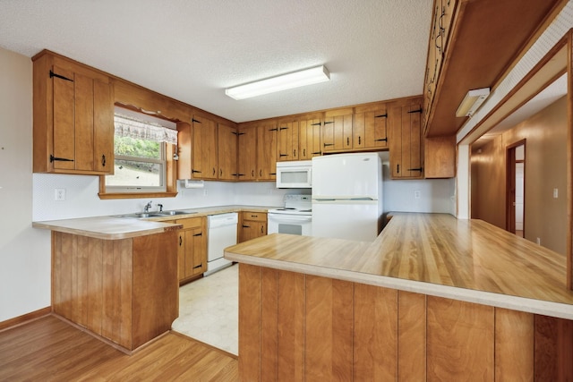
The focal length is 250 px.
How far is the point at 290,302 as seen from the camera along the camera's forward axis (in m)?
1.17

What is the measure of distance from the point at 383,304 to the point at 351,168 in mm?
2254

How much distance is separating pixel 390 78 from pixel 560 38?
1.92 meters

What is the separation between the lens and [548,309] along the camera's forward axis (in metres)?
0.69

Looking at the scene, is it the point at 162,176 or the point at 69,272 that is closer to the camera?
the point at 69,272

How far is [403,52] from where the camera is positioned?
6.81 ft

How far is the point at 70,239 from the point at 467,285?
2.83 meters

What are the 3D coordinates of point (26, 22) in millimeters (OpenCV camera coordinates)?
(-1785, -1155, 1737)

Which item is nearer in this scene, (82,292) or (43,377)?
(43,377)

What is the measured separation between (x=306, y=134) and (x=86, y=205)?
2823mm

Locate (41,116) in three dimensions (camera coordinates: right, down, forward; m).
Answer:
(-2.09, -0.64, 2.16)

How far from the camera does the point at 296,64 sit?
2.27m

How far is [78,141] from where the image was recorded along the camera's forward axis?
7.48 feet

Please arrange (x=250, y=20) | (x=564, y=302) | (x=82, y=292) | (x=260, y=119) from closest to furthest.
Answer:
(x=564, y=302) → (x=250, y=20) → (x=82, y=292) → (x=260, y=119)

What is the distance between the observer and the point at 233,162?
4.30 meters

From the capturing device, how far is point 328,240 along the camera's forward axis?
148cm

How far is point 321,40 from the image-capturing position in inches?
75.5

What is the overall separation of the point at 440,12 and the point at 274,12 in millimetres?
963

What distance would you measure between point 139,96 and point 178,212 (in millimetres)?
1457

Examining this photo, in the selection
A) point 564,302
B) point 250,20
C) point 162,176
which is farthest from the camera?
point 162,176

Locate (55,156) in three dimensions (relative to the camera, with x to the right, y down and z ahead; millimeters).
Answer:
(-1955, -296, 2146)

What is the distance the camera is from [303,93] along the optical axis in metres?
2.99

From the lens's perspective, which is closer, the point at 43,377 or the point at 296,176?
the point at 43,377
